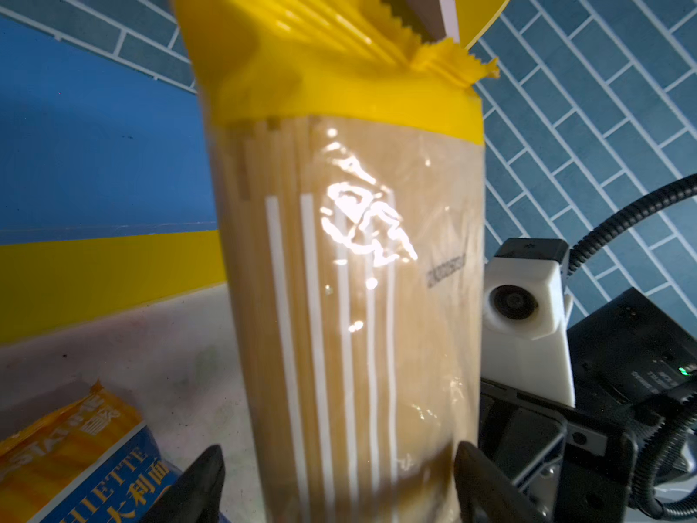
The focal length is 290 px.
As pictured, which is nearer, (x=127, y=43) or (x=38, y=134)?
(x=38, y=134)

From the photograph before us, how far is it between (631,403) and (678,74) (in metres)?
0.563

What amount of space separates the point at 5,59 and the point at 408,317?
1.136ft

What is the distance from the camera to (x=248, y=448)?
1.069 ft

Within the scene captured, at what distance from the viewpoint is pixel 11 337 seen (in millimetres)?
228

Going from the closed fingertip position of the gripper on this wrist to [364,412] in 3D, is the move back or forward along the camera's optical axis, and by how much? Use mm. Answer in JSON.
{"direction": "back", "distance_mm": 27}

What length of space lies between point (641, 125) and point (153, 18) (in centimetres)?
74.5

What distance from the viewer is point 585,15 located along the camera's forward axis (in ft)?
1.695

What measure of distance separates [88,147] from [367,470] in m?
0.298

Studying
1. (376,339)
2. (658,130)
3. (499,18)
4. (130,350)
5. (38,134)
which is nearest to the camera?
(376,339)

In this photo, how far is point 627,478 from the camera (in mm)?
124

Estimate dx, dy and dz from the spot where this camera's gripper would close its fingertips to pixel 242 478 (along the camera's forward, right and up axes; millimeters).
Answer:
(212, -112, -165)

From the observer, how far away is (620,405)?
17.3 centimetres

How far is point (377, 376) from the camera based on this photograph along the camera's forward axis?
0.063 meters

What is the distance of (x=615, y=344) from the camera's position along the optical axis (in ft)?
0.600

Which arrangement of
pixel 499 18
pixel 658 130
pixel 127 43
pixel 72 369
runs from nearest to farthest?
pixel 72 369
pixel 127 43
pixel 658 130
pixel 499 18

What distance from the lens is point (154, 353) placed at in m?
0.311

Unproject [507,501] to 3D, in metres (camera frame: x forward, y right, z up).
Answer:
(0.065, 0.036, -0.052)

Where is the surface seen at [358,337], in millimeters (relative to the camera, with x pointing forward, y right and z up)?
(60, 2, -15)

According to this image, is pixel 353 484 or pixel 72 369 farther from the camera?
pixel 72 369

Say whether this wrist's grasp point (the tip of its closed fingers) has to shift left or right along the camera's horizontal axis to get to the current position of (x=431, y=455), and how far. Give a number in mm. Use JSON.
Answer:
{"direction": "right", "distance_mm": 27}

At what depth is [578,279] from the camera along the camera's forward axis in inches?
22.16

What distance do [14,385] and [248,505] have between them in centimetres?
23.3

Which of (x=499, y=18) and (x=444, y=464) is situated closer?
(x=444, y=464)

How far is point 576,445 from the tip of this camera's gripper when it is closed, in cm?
11.7

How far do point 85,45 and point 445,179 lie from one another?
540mm

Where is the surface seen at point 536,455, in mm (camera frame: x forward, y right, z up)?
(116, 76, -74)
